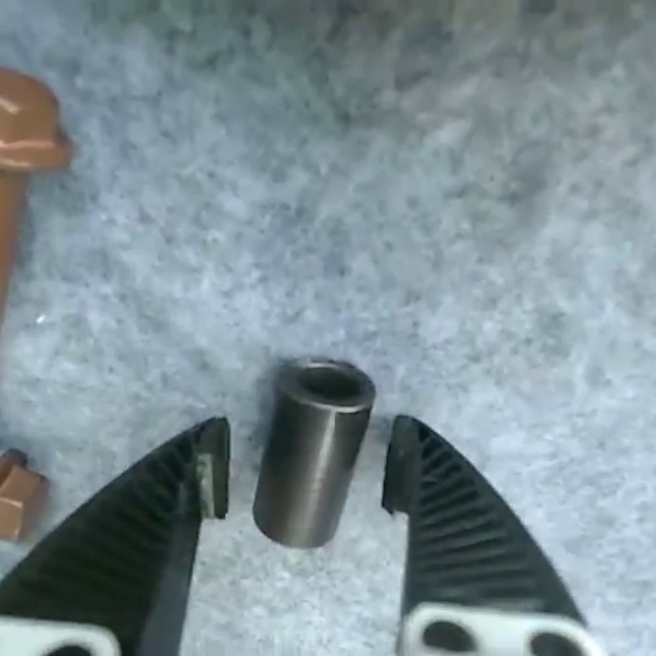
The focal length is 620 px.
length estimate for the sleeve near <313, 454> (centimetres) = 3.5
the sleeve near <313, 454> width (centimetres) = 1.7
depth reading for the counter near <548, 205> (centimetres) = 10.4
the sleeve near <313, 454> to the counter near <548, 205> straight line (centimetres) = 5.8
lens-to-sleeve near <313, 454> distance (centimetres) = 10.6
